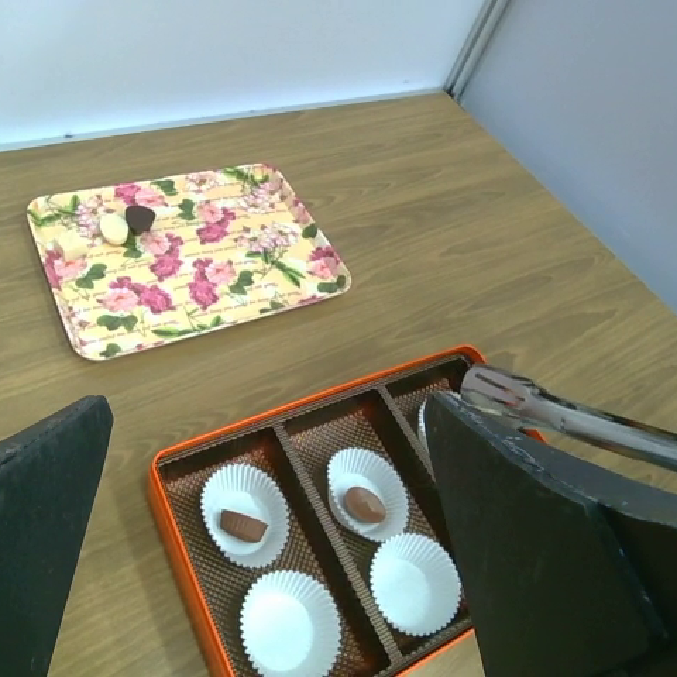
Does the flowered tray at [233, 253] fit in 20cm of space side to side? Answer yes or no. No.
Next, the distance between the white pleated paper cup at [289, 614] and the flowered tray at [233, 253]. 36.0cm
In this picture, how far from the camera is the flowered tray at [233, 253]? About 59.6cm from the camera.
